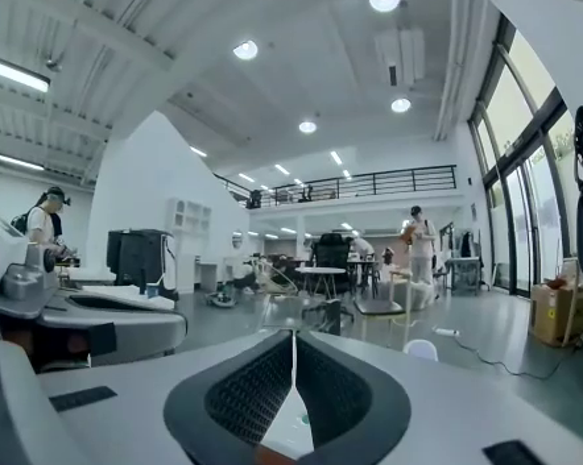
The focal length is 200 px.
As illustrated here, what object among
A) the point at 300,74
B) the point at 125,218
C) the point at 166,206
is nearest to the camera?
the point at 125,218

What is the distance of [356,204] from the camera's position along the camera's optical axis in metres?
6.037

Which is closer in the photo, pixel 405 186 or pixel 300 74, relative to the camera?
pixel 300 74

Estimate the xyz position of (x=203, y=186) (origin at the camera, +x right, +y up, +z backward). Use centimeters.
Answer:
(-206.4, 108.4, -445.1)

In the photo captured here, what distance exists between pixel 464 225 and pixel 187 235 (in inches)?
272.97

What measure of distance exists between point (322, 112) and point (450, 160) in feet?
14.171

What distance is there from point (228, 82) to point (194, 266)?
16.807 feet

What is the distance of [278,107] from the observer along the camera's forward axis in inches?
227.80

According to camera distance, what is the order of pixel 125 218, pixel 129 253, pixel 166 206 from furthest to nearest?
pixel 166 206 → pixel 125 218 → pixel 129 253

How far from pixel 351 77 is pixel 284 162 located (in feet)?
13.639

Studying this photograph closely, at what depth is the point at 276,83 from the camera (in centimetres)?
487.7

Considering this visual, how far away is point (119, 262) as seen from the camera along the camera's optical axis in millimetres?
2224

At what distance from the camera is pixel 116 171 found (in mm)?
2415

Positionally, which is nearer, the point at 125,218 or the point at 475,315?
the point at 475,315

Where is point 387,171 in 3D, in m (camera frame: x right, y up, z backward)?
(3.047, 1.949, -5.862)

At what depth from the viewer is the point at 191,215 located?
160.12 inches

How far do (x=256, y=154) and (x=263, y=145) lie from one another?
48.5cm

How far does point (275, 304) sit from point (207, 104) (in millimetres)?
6450

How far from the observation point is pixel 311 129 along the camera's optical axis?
229.20 inches

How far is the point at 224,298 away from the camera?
9.314 ft

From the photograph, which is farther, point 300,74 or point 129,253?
point 300,74

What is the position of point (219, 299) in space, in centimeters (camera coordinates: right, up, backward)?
(-107.0, -99.7, -280.8)

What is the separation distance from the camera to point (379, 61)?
3640 millimetres
